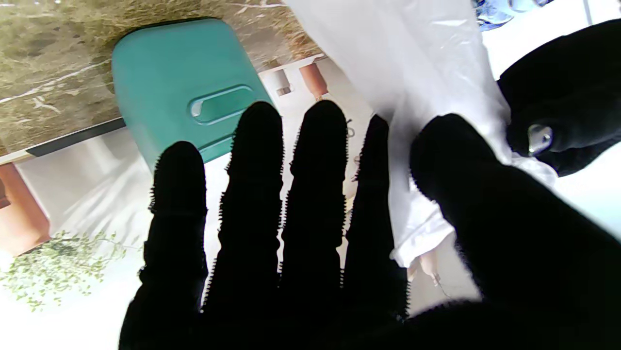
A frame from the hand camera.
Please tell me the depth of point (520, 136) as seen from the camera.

I'd say 5 in.

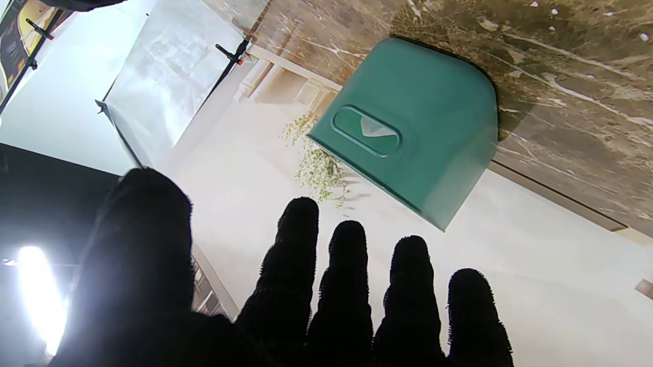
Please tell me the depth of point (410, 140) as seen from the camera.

I'd say 11 in.

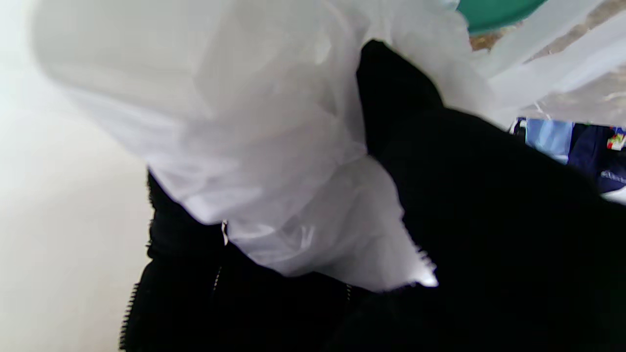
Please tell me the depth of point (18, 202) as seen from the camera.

I'd say 12 in.

